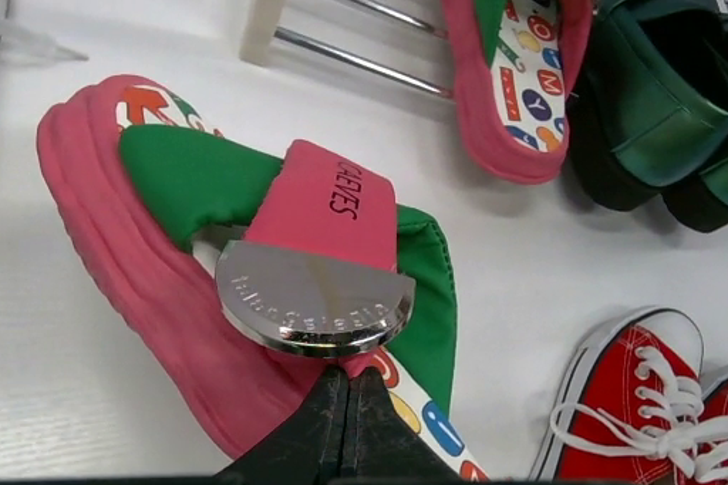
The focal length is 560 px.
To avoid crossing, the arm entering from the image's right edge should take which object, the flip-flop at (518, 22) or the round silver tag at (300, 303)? The flip-flop
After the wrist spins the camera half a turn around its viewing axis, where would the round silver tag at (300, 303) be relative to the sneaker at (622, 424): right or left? Right
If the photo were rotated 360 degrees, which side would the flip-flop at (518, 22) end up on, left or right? Right
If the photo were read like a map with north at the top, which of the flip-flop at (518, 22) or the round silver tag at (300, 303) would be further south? The round silver tag
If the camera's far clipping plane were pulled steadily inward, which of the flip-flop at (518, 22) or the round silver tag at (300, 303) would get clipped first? The flip-flop
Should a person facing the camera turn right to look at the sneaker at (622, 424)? No
